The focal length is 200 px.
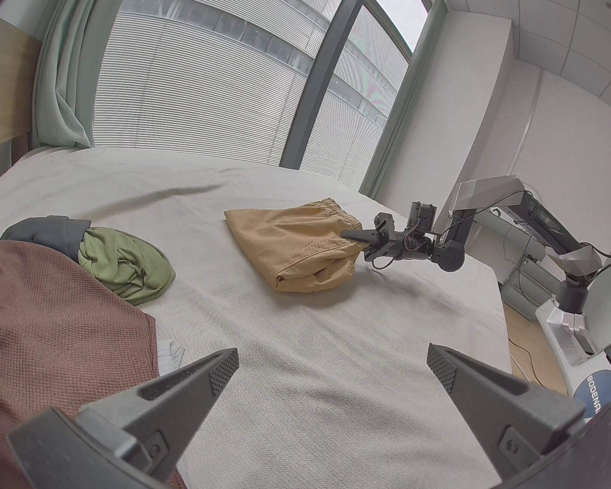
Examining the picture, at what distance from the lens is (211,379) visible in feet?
0.23

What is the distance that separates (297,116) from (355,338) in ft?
5.08

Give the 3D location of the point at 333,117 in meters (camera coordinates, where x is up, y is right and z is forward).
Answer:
(1.031, 0.211, 1.480)

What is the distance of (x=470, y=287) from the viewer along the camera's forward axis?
0.52 m

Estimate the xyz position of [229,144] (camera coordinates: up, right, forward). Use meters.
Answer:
(0.621, -0.485, 1.166)

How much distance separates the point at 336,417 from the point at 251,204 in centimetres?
51.4

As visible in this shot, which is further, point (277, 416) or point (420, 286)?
point (420, 286)

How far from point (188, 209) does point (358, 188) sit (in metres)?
1.95

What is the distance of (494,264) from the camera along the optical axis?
6.084ft

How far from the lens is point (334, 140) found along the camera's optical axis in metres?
1.62

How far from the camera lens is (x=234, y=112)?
42.37 inches

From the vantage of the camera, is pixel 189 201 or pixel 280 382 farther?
pixel 189 201

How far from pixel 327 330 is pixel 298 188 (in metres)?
0.75

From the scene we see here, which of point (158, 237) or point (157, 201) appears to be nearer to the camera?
point (158, 237)

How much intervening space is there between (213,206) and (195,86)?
915 mm

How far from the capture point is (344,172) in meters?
1.90

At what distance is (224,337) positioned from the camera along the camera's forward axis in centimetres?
20.2

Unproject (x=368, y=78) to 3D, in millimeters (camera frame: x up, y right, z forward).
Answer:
(1461, 510, 1414)

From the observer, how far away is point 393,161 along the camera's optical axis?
77.30 inches

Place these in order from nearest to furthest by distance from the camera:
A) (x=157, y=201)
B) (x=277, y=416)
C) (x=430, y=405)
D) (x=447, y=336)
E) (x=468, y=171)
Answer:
(x=277, y=416) < (x=430, y=405) < (x=447, y=336) < (x=157, y=201) < (x=468, y=171)

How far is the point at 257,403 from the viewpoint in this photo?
0.500 feet

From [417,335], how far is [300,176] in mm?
1129

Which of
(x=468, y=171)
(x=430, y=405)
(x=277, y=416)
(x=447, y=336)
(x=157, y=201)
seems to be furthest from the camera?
(x=468, y=171)
